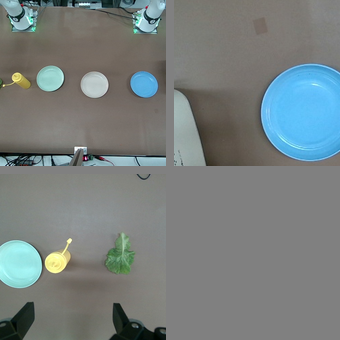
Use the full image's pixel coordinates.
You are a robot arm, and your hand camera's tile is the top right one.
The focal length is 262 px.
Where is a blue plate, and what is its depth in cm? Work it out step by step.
Location: (311, 110)
Edge pixels: (310, 64), (310, 160)
Apparent size = 160 - 64 = 96 px
Actual size ~ 19.9 cm
Depth = focal length * actual size / apparent size = 262 * 19.9 / 96 = 54.3 cm
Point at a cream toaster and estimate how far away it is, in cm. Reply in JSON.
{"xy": [176, 151], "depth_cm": 44.0}
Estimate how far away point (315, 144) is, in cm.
55.3
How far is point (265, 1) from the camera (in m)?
0.514
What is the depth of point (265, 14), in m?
0.518
